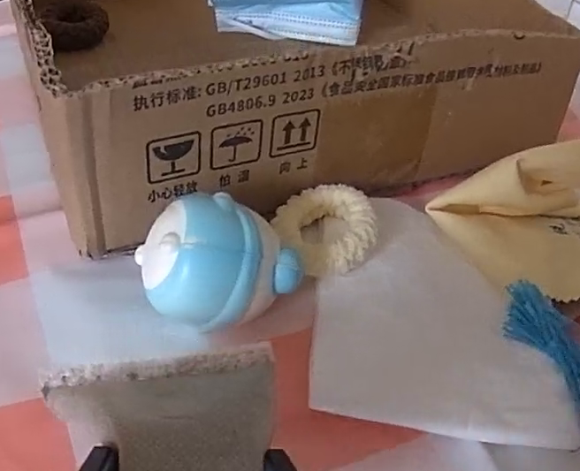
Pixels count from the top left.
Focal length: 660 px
- How far is the white cloth @ [420, 351] to the cream scrunchie @ [327, 227]?
[A] 1.1 cm [B] 2.0 cm [C] 6.1 cm [D] 3.5 cm
- C
- From this vantage point, how far off is the white cloth @ [420, 351]?
[A] 87.3 cm [B] 44.0 cm [C] 22.2 cm
- C
- Quick sanity check: the open cardboard box @ [287, 130] more than 30 cm out from the camera?
[A] Yes [B] No
- B
- Tell me how far into the scene the blue round toy @ [212, 267] sits, measured from the camera.
[A] 20.6 cm [B] 9.5 cm
- A
- From the camera, how far is the surface at [145, 406]?
[A] 7.7 cm [B] 13.5 cm [C] 23.5 cm
- B
